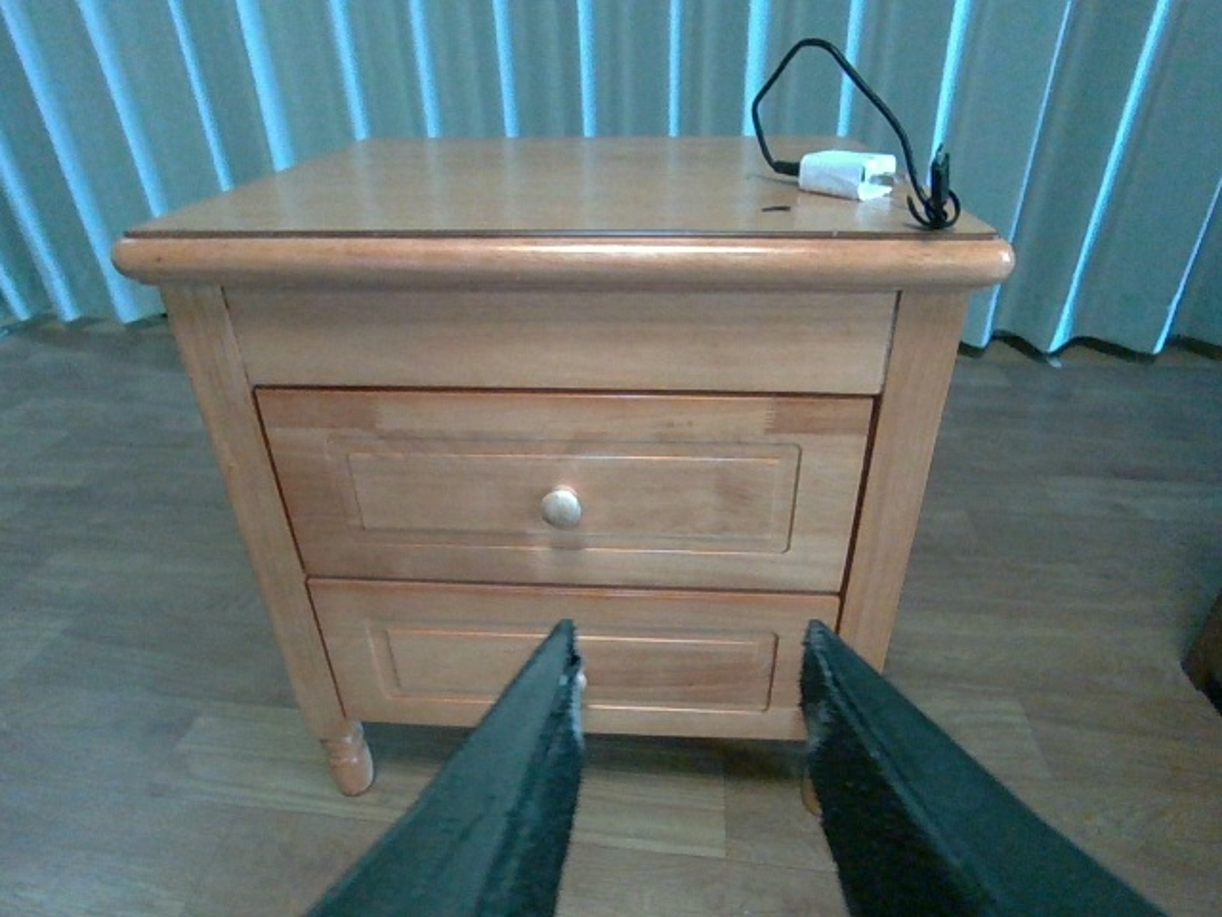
How long is the drawer at <405, 486> at its longest point?
(1) 125.6 cm
(2) 67.8 cm
(3) 19.8 cm
(4) 36.6 cm
-> (4) 36.6 cm
What's the range from the camera to the drawer at <405, 486>?
(1) 97.0 cm
(2) 12.3 cm
(3) 24.4 cm
(4) 48.7 cm
-> (4) 48.7 cm
How far is the cabinet leg at <350, 759> to the drawer at <405, 486>?
(1) 42.2 cm
(2) 29.8 cm
(3) 21.1 cm
(4) 14.9 cm
-> (2) 29.8 cm
What's the distance to the cabinet leg at <350, 759> from the camera position?
(1) 64.4 cm
(2) 14.7 cm
(3) 30.7 cm
-> (1) 64.4 cm
